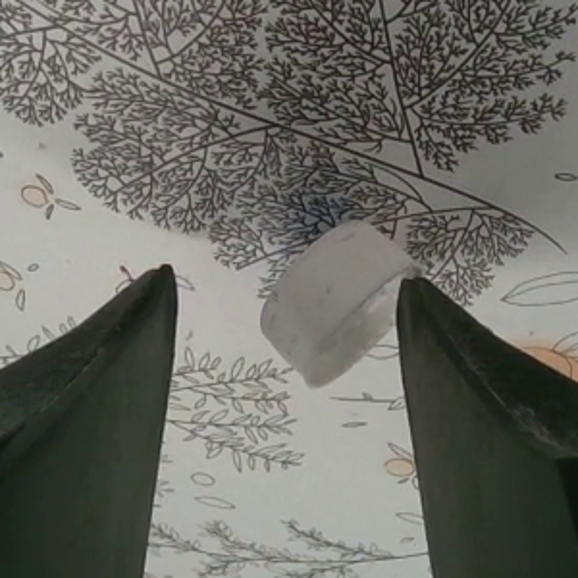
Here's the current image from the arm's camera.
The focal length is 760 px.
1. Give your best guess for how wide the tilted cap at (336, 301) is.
About 3.1 cm.
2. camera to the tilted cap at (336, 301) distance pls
About 13.8 cm.
